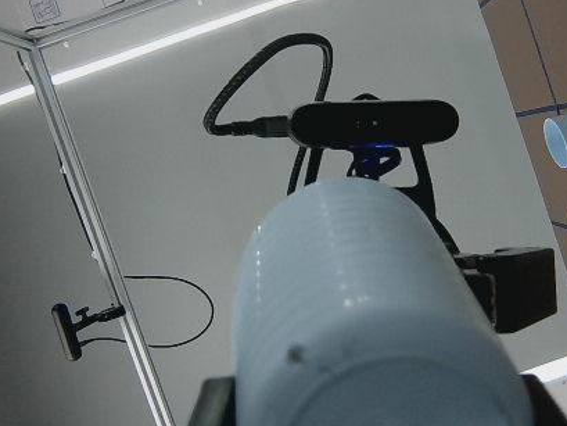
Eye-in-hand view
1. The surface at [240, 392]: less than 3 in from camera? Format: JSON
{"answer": false}
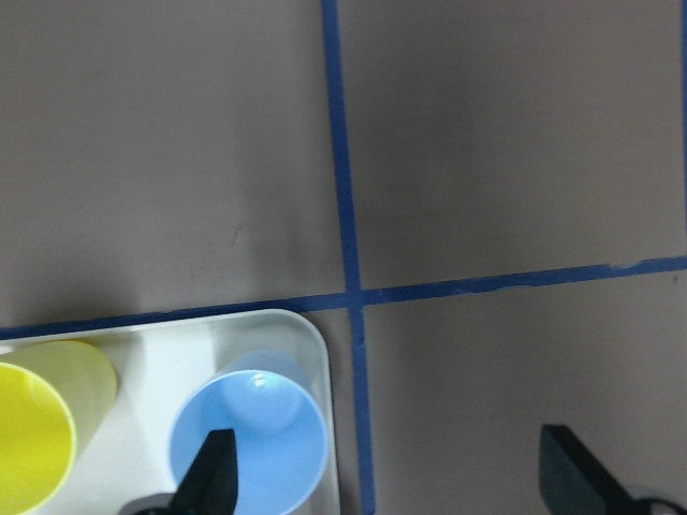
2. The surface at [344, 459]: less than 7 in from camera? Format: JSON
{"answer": false}
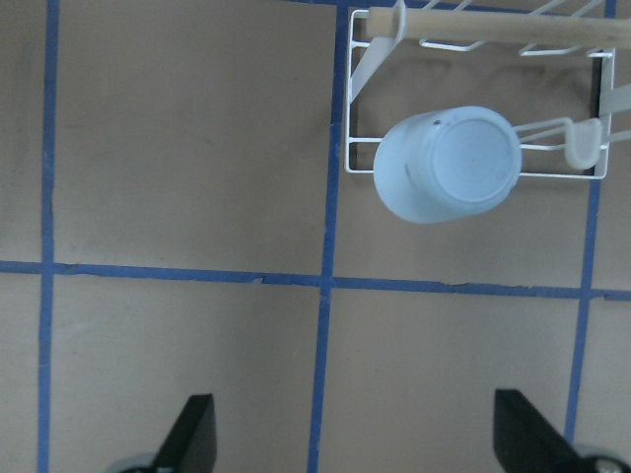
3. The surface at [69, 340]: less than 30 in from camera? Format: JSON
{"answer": true}
